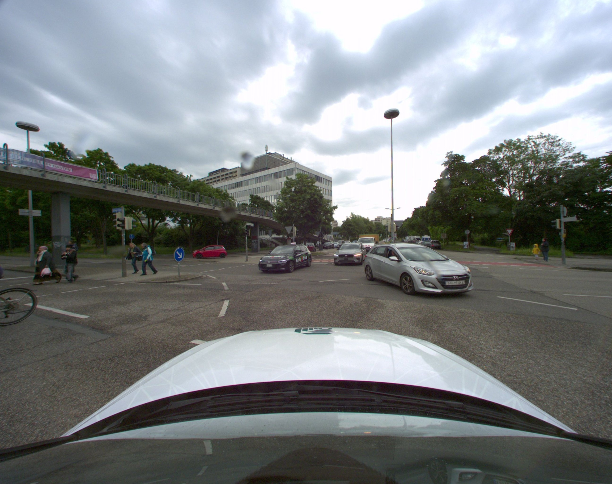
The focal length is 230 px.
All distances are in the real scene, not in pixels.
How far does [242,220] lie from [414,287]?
2884 centimetres

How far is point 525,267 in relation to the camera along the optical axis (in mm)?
12517

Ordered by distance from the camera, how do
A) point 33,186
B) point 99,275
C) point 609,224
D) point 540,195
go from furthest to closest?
point 540,195 → point 609,224 → point 33,186 → point 99,275

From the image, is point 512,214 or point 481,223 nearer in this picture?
point 481,223

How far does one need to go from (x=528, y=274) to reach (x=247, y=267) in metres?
14.7

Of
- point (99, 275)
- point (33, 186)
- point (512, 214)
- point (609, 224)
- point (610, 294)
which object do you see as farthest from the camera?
point (512, 214)

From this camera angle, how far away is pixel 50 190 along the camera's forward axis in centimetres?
1426

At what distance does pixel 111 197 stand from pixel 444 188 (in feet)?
126

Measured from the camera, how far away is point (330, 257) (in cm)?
2193

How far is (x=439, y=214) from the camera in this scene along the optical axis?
110 ft

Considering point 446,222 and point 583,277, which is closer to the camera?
point 583,277

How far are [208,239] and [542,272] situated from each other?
138 ft

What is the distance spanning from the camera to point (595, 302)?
212 inches

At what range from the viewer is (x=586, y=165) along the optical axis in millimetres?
26939

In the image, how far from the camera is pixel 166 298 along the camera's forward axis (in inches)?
257

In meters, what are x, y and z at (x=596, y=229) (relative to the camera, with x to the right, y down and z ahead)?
(29.91, -1.12, 23.91)

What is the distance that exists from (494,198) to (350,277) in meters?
31.4

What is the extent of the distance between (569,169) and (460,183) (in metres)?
11.5

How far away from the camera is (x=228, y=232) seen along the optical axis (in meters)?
40.8

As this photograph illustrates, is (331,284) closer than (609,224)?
Yes

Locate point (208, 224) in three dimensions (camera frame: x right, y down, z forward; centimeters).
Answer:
(-1595, -257, 3600)

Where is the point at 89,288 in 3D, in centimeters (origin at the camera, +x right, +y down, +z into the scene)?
(-793, 170, 821)

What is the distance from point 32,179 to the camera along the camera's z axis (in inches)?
515
